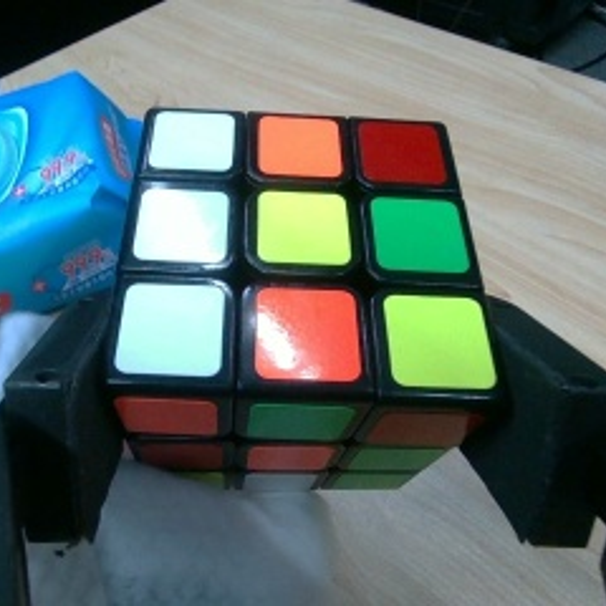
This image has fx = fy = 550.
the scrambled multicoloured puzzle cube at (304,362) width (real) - 4.8 cm
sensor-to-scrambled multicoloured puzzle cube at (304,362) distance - 6.7 cm
